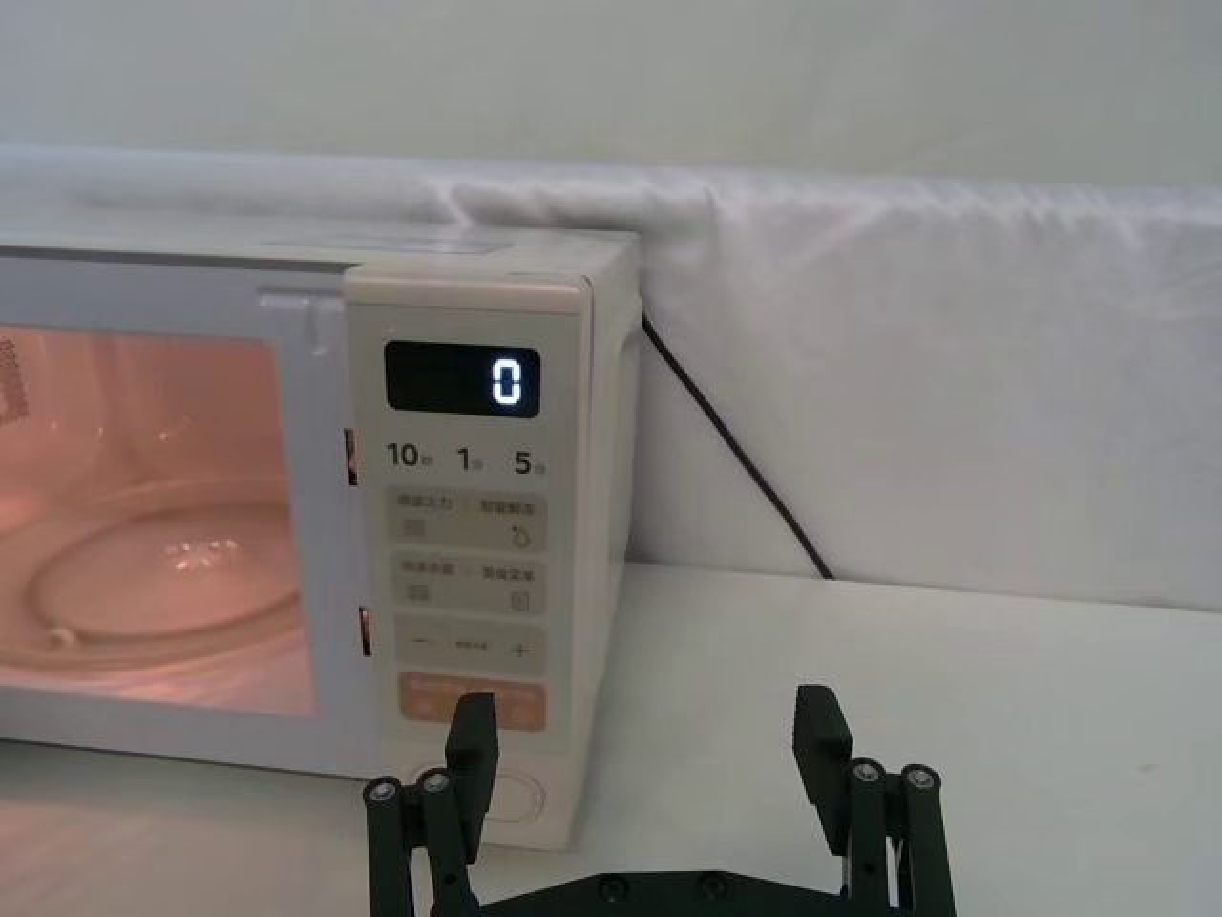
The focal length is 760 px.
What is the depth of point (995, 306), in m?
0.514
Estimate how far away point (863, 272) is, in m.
0.516
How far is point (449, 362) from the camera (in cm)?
25.3
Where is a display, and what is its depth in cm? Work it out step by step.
Location: (463, 379)
Edge pixels: (386, 374), (541, 384)
Apparent span = sqrt((541 - 386)**2 + (384 - 374)**2) = 155 px
True span ~ 5.3 cm
Distance from the camera = focal length * true span / apparent span = 760 * 5.3 / 155 = 26.0 cm
